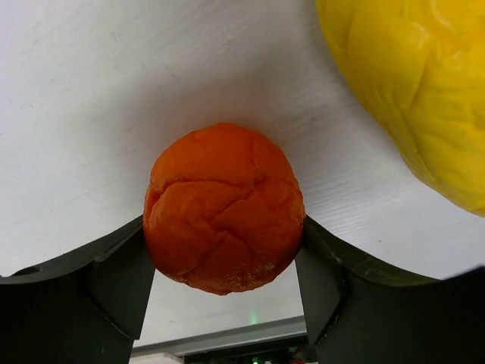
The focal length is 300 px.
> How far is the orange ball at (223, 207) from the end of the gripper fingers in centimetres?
4.6 centimeters
